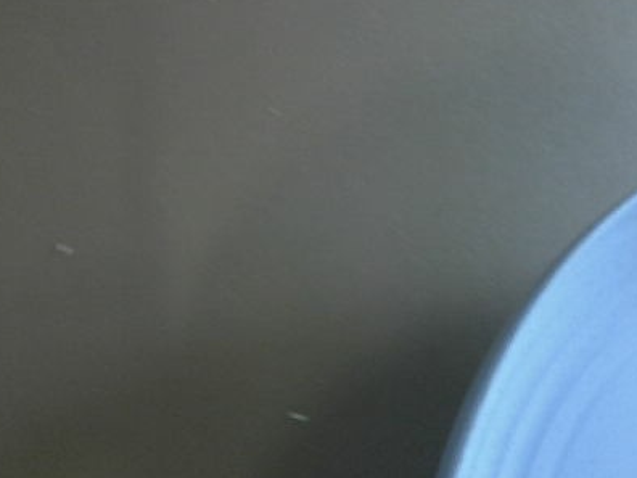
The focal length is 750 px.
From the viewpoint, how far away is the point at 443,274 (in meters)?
0.22

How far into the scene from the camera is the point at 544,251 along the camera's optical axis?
0.23m

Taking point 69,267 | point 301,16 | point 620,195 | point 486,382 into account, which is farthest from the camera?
point 620,195

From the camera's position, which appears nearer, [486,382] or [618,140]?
[486,382]

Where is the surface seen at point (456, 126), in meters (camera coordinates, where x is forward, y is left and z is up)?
(0.223, -0.041, 0.034)

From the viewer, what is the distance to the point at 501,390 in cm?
16.9

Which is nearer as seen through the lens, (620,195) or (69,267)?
(69,267)

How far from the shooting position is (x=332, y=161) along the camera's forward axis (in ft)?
0.70

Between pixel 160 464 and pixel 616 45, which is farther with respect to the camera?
pixel 616 45

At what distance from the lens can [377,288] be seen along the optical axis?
0.21 metres

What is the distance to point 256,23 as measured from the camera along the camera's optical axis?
0.690 feet

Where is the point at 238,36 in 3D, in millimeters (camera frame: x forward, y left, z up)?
(209, 22, 56)

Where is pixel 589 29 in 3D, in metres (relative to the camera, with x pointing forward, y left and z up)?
(0.237, -0.087, 0.067)

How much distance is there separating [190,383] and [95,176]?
0.06 m

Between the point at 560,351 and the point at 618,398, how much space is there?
0.089ft

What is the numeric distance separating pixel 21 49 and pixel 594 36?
170mm

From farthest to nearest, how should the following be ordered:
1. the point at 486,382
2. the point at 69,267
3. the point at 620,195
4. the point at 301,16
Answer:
the point at 620,195 → the point at 301,16 → the point at 69,267 → the point at 486,382

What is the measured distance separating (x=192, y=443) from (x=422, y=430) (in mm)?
65

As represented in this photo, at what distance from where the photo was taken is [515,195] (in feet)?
0.74

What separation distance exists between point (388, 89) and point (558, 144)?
0.06 m

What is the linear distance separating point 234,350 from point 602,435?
0.10 meters

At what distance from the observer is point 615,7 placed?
9.42 inches

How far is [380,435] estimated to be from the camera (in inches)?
8.25
